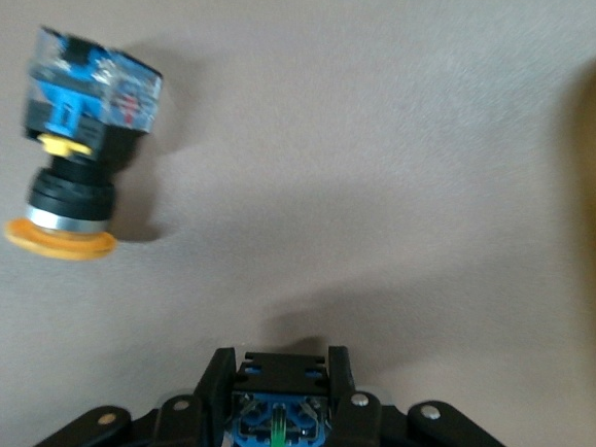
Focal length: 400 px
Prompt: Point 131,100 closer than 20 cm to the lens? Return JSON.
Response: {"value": true}

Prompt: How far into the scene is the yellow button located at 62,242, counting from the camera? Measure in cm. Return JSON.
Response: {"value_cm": 14.6}

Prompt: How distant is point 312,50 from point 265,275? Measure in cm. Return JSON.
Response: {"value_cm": 9.5}

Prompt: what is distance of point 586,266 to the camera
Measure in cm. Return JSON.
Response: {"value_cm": 15.9}

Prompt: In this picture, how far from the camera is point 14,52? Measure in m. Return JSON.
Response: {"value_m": 0.170}

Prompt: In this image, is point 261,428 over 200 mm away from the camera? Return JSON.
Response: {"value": false}

